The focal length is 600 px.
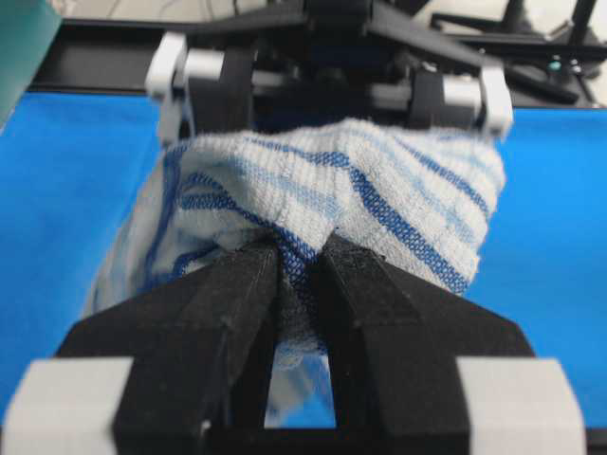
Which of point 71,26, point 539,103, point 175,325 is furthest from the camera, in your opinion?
point 71,26

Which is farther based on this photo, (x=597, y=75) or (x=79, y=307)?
(x=597, y=75)

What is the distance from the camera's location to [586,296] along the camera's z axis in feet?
1.687

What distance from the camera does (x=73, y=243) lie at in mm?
552

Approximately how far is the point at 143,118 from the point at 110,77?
0.128m

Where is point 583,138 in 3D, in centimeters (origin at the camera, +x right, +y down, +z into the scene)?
(32.9, -9.6, 68.0)

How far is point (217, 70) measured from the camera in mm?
240

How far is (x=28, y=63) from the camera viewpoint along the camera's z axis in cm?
76.5

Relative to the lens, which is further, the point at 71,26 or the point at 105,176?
the point at 71,26

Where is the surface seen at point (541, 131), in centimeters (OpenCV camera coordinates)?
(28.3, -10.5, 68.8)

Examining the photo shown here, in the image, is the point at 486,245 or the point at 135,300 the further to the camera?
the point at 486,245

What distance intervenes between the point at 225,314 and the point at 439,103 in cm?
17.4

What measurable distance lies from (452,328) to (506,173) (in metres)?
0.589

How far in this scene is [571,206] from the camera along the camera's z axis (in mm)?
598

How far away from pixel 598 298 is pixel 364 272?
0.471 metres

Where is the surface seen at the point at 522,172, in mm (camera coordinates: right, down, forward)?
(242, -53, 635)

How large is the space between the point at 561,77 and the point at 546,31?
6.69 inches

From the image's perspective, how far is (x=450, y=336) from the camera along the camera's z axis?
84 mm

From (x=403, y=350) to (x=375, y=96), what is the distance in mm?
179

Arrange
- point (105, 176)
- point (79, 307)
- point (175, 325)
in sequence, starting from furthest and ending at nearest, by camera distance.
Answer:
point (105, 176)
point (79, 307)
point (175, 325)

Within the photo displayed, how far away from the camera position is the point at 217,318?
90 millimetres

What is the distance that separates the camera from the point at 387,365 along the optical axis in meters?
0.079

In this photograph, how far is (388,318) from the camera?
0.090m
